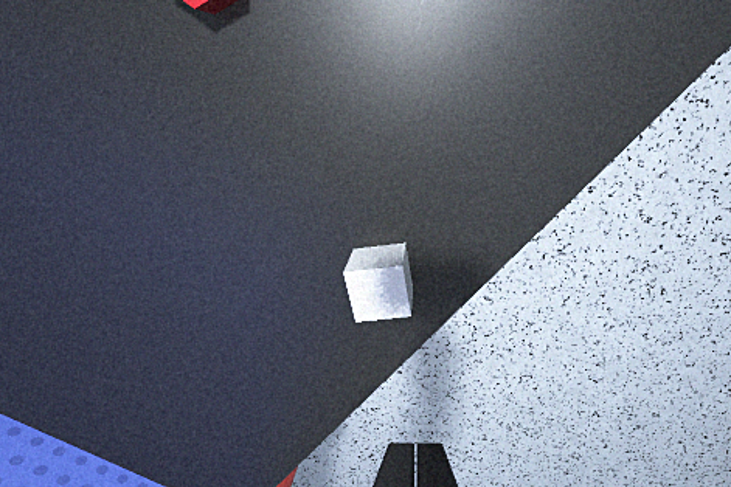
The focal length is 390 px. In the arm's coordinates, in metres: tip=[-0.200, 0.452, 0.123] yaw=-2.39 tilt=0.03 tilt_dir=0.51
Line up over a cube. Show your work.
Cube: at (379, 283)
Spot straight below the gripper: (423, 232)
Gap right in the image ≈ -0.026 m
Gap up in the image ≈ -0.019 m
Image right, in the arm's axes = (cos(yaw), sin(yaw)) = (cos(-2.39), sin(-2.39)) = (-0.731, -0.683)
Image up, in the arm's axes = (-sin(yaw), cos(yaw)) = (0.683, -0.731)
Move = gap right × image right + gap up × image up = -0.026 × (-0.731, -0.683) + (-0.019) × (0.683, -0.731) = (0.006, 0.032) m
Goal = tip + move = (-0.200, 0.452) + (0.006, 0.032) = (-0.194, 0.484) m
Length of the move = √(0.006² + 0.032²) = 0.033 m
Lined up before moving (within 0.02 m)? 0.033 ≥ 0.02, so no
